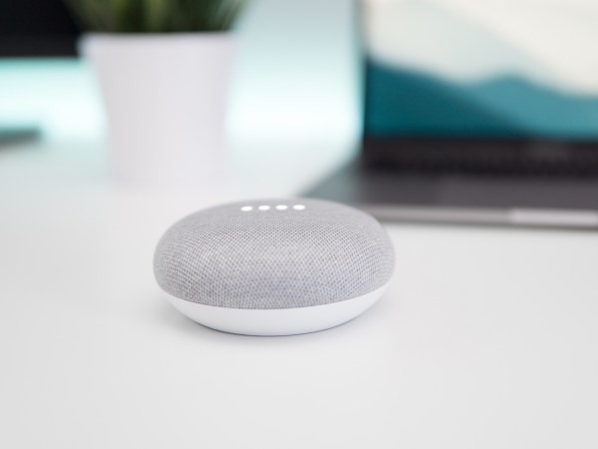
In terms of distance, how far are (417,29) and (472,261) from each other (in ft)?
1.17

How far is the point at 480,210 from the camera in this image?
542mm

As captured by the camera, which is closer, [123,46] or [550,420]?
[550,420]

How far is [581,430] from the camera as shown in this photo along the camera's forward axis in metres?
0.27

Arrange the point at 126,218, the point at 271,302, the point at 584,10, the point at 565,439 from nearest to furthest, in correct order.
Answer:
the point at 565,439
the point at 271,302
the point at 126,218
the point at 584,10

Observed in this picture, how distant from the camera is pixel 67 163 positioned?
0.87 meters

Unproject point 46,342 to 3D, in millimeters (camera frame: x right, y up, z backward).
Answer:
(-123, -58, -357)

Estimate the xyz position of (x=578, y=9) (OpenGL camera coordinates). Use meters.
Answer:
(0.27, 0.21, -0.71)

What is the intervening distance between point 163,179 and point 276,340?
40cm

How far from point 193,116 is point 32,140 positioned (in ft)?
1.32

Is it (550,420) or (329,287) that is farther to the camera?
(329,287)

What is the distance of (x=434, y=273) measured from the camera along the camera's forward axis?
448mm

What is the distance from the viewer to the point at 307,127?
100 cm

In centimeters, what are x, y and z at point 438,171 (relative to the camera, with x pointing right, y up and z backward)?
(13, 5, -71)

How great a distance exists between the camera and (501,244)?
50cm

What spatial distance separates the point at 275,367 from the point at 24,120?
3.06ft

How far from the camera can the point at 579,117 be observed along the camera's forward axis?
73cm

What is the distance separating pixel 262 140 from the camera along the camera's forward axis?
39.0 inches

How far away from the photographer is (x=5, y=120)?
3.75ft

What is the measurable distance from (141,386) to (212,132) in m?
0.46

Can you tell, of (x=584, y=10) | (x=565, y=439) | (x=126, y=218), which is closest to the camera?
(x=565, y=439)

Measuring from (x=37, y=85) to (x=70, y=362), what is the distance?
0.89 m

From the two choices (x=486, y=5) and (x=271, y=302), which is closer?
(x=271, y=302)
